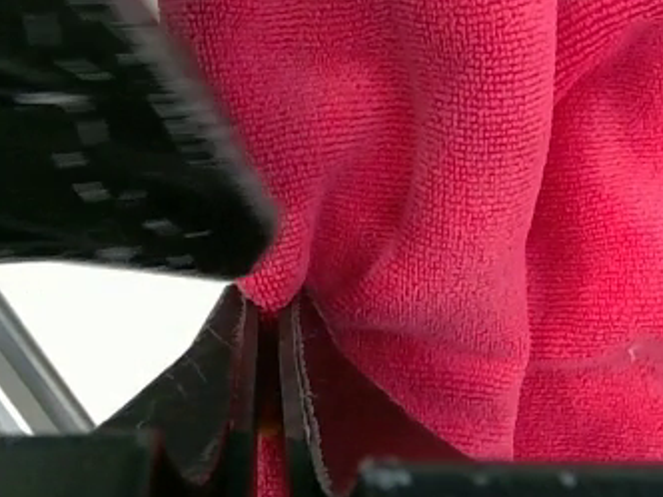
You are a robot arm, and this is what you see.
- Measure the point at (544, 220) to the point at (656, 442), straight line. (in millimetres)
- 49 mm.
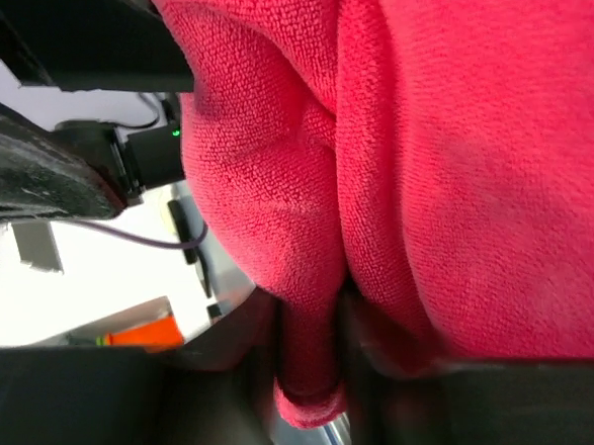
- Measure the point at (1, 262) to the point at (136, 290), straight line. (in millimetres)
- 840 mm.
